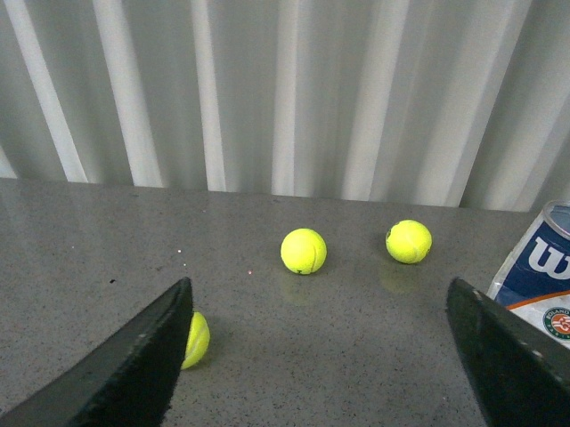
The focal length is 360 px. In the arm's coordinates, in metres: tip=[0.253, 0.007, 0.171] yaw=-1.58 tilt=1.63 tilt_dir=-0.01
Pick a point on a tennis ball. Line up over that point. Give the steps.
Tennis ball: pixel (304, 246)
Spot straight below the gripper: below the picture
Gap right in the picture ≈ 0.025 m
Gap up in the picture ≈ 0.352 m
Picture right, in the arm's axes = (cos(yaw), sin(yaw)) = (cos(-1.58), sin(-1.58)) = (-0.009, -1.000)
Picture up, in the arm's axes = (-sin(yaw), cos(yaw)) = (1.000, -0.009)
Move = gap right × picture right + gap up × picture up = 0.025 × (-0.009, -1.000) + 0.352 × (1.000, -0.009) = (0.352, -0.028) m
New position = tip + move = (0.253, 0.007) + (0.352, -0.028) = (0.605, -0.021) m
Distance to move = √(0.352² + (-0.028)²) = 0.353 m
Already lined up (within 0.02 m)? 0.353 ≥ 0.02, so no
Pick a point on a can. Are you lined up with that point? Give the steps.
Can: pixel (531, 284)
Spot straight below the gripper: below the picture
Gap right in the picture ≈ 0.224 m
Gap up in the picture ≈ 0.183 m
Picture right, in the arm's axes = (cos(yaw), sin(yaw)) = (cos(-1.58), sin(-1.58)) = (-0.009, -1.000)
Picture up, in the arm's axes = (-sin(yaw), cos(yaw)) = (1.000, -0.009)
Move = gap right × picture right + gap up × picture up = 0.224 × (-0.009, -1.000) + 0.183 × (1.000, -0.009) = (0.181, -0.226) m
New position = tip + move = (0.253, 0.007) + (0.181, -0.226) = (0.434, -0.219) m
Distance to move = √(0.181² + (-0.226)²) = 0.290 m
Lined up (within 0.02 m)? 0.290 ≥ 0.02, so no
